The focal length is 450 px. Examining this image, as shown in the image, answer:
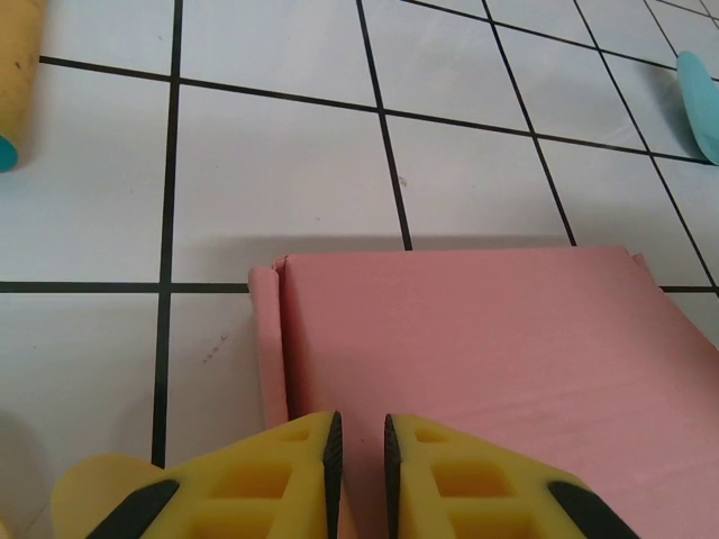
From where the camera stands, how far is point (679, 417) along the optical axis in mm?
131

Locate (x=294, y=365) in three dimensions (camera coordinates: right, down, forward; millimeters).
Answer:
(-17, 25, 120)

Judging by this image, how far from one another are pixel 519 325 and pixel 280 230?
9.9 centimetres

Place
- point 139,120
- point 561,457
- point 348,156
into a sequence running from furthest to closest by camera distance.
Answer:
point 348,156, point 139,120, point 561,457

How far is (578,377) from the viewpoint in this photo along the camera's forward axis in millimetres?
129

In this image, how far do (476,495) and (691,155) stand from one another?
0.35 metres

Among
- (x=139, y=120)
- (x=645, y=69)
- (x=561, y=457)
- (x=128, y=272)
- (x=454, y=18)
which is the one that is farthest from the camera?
(x=645, y=69)

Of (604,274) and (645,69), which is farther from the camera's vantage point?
(645,69)

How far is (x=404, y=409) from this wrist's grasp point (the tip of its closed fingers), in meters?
0.02

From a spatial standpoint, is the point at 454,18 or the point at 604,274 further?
the point at 454,18

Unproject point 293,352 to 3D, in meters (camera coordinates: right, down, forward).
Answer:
(-0.017, 0.022, 0.121)

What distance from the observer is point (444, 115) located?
246mm

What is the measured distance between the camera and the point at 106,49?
0.626 ft

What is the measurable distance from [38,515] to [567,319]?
16.5cm

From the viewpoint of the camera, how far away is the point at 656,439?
0.12 m

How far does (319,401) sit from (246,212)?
0.10 metres

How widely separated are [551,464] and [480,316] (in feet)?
0.14

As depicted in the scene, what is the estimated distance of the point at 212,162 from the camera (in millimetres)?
185

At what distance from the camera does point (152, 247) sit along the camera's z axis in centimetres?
16.1

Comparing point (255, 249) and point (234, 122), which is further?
point (234, 122)

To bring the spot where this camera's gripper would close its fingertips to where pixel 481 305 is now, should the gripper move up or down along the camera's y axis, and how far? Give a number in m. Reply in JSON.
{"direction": "up", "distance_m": 0.024}

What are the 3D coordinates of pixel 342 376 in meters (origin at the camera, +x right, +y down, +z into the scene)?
(-0.004, 0.026, 0.110)

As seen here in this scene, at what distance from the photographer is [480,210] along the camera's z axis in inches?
8.81

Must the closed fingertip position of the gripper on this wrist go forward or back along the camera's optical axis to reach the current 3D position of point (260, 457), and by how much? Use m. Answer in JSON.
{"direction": "back", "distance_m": 0.023}

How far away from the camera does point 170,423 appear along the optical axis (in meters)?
0.14

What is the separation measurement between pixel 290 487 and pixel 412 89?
230 mm

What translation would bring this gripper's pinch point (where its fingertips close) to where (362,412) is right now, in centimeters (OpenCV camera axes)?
(0.0, -0.1, 1.1)
